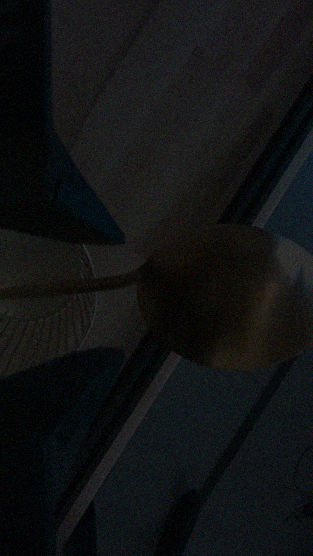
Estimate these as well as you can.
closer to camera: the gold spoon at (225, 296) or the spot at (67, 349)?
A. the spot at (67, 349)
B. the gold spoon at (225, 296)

B

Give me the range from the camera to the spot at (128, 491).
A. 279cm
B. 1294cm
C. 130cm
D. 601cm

C

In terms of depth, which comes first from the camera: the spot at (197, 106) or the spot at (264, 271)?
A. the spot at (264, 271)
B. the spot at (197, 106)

A

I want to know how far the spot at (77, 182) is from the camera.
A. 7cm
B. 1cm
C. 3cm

A

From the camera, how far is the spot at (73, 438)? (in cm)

7cm

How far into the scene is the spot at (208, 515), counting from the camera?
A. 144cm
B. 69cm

A

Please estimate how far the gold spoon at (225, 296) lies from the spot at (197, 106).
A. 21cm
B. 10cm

A

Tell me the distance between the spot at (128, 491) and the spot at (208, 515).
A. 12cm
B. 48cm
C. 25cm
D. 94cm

B

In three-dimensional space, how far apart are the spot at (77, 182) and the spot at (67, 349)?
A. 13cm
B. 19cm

B

